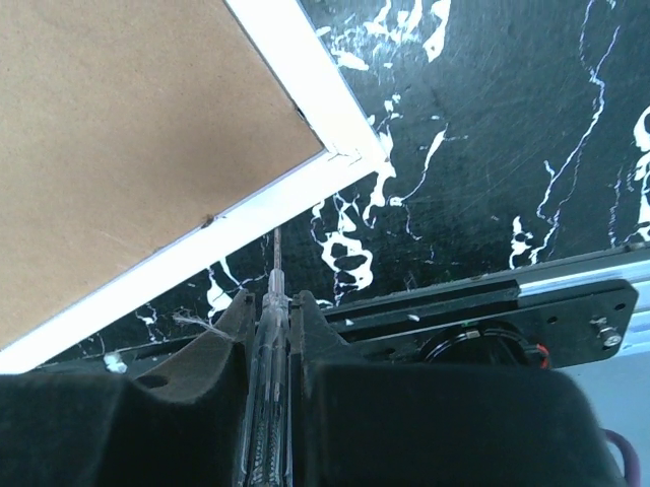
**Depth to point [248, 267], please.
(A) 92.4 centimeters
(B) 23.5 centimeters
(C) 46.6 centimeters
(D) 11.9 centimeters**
B

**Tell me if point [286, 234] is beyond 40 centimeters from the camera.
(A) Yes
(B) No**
B

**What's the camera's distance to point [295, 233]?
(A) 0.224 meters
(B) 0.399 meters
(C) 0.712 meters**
A

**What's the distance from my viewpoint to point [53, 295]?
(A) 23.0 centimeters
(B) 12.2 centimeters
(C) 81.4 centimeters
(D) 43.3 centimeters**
A

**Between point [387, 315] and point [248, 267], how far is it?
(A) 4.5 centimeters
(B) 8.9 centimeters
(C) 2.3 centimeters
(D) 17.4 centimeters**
B

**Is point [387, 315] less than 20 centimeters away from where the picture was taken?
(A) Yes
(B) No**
B

